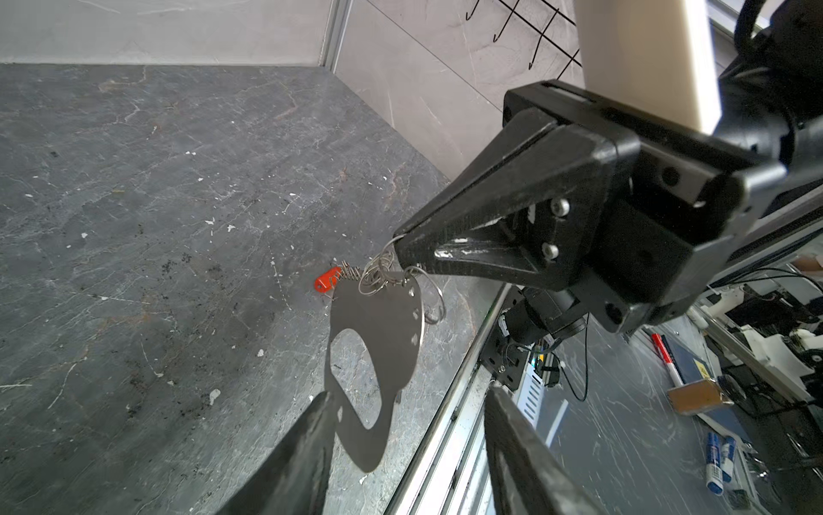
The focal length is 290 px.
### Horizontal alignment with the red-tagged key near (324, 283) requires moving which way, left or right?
left

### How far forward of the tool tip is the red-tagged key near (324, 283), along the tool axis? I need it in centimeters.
27.2

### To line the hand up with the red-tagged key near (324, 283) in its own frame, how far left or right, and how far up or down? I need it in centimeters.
left 11.6, down 13.5

